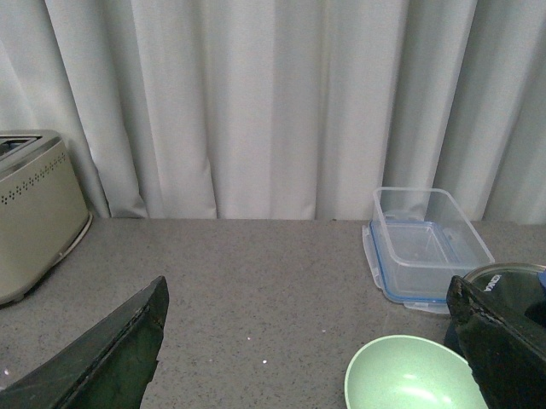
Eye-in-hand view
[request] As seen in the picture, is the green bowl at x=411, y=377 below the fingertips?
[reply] Yes.
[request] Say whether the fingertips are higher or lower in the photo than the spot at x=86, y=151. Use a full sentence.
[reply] The fingertips are lower in the photo.
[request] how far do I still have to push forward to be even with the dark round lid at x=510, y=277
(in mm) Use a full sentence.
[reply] Depth-wise, along the approach, the dark round lid at x=510, y=277 lies in front of the fingers by 210 millimeters.
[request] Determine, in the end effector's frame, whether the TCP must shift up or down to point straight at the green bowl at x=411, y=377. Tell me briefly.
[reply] It's down in the gripper's frame.
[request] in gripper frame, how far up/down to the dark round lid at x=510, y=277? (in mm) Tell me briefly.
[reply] Go 183 millimeters down.
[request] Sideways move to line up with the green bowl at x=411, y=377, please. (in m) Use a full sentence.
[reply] To be in line with the green bowl at x=411, y=377, the fingertips should slide 0.137 meters to the right.
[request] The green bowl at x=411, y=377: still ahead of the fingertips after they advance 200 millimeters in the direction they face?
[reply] No.
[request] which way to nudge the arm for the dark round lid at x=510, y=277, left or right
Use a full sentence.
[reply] To center on the dark round lid at x=510, y=277, the arm must translate right.
